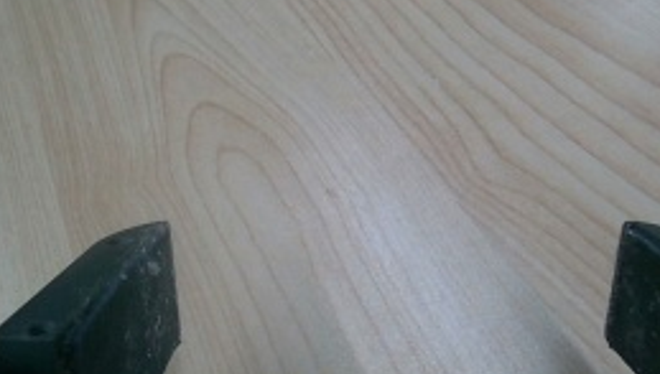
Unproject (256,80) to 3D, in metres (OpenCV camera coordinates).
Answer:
(-0.023, -0.033, 0.177)

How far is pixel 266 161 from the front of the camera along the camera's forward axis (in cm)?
15.3

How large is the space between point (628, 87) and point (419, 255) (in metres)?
0.083

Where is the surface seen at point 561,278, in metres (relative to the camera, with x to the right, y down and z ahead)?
(0.051, 0.020, 0.119)

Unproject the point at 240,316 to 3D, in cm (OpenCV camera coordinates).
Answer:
(-2.0, 2.9, 12.3)

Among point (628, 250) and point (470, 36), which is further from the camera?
point (470, 36)

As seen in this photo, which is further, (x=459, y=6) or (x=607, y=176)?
(x=459, y=6)

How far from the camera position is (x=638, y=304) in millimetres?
83

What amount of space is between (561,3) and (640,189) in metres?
0.081

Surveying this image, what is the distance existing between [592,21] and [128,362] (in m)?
0.169

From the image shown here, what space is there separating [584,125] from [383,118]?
0.055 m

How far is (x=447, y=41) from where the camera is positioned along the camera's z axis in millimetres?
178

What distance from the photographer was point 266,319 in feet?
0.399

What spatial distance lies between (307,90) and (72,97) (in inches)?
3.02

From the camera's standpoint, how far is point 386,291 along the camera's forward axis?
12.2 centimetres

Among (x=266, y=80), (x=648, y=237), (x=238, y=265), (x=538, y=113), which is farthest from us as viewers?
(x=266, y=80)

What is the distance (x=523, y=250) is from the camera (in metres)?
0.125

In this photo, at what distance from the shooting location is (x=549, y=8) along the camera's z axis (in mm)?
184

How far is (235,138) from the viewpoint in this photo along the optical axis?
0.161 metres

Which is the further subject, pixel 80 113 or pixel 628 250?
pixel 80 113

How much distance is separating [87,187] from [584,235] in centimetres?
13.0

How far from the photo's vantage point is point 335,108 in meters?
0.164

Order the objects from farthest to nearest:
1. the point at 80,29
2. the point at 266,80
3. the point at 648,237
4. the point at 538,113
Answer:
the point at 80,29 > the point at 266,80 > the point at 538,113 > the point at 648,237
